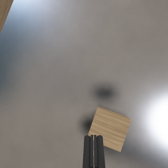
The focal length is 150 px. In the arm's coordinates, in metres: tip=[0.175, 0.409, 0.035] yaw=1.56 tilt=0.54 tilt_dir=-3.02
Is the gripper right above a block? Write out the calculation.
Block: pixel (110, 127)
Spot straight below the gripper: (96, 128)
Error right in the picture ≈ 0.018 m
Error up in the picture ≈ 0.000 m
Picture right, in the arm's axes = (cos(yaw), sin(yaw)) = (cos(1.56), sin(1.56)) = (0.011, 1.000)
Picture up, in the arm's axes = (-sin(yaw), cos(yaw)) = (-1.000, 0.011)
Move = error right × picture right + error up × picture up = 0.018 × (0.011, 1.000) + 0.000 × (-1.000, 0.011) = (0.000, 0.018) m
New position = tip + move = (0.175, 0.409) + (0.000, 0.018) = (0.175, 0.427) m
Distance to move = √(0.000² + 0.018²) = 0.018 m
Lined up (within 0.02 m)? 0.018 < 0.02, so yes
